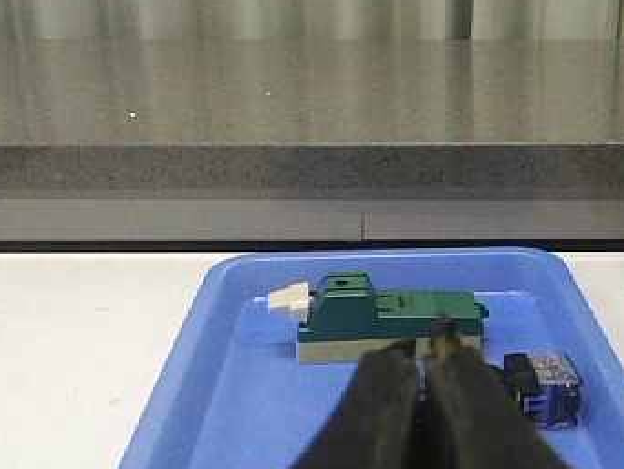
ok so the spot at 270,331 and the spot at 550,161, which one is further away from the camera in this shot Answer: spot at 550,161
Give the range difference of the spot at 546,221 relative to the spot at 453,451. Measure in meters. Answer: 0.648
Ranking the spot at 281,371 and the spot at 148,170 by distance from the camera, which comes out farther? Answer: spot at 148,170
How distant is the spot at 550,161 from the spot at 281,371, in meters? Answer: 0.296
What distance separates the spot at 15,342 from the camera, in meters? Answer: 0.638
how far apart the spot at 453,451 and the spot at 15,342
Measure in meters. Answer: 0.589
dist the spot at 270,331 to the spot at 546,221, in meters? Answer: 0.266
